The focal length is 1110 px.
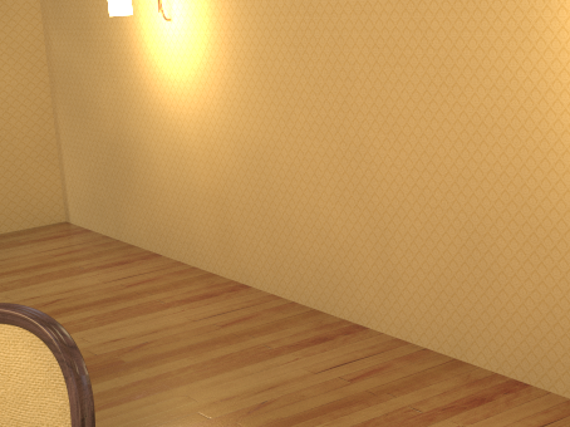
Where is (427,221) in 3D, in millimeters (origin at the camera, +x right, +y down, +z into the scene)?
(539, 31, 4184)

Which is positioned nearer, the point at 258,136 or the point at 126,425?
the point at 126,425

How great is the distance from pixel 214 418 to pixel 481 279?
106 centimetres

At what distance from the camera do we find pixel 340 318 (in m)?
4.80

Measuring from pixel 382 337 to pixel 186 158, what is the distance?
67.6 inches

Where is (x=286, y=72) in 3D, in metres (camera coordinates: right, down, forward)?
(0.01, -0.61, 4.81)

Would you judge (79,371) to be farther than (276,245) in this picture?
No

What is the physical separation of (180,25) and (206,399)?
2.23 metres

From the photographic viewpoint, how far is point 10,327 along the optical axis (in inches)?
74.1

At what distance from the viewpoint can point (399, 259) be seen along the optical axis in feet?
14.3

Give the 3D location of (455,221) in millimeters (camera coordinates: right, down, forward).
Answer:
(623, 30, 4046)

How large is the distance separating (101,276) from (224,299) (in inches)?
35.4

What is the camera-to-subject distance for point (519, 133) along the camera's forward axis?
3.68m

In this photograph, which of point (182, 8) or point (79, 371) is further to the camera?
point (182, 8)

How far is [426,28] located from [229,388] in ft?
4.89

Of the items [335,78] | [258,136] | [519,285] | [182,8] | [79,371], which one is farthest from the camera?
[182,8]

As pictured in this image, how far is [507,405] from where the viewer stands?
3709 millimetres

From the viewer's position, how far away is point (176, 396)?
13.4ft

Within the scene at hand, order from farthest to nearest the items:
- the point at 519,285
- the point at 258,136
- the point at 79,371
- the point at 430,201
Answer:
the point at 258,136
the point at 430,201
the point at 519,285
the point at 79,371

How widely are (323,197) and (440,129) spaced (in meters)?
0.86

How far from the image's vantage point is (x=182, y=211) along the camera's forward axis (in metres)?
5.89

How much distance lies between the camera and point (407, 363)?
13.7 feet

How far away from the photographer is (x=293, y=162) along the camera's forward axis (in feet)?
16.1
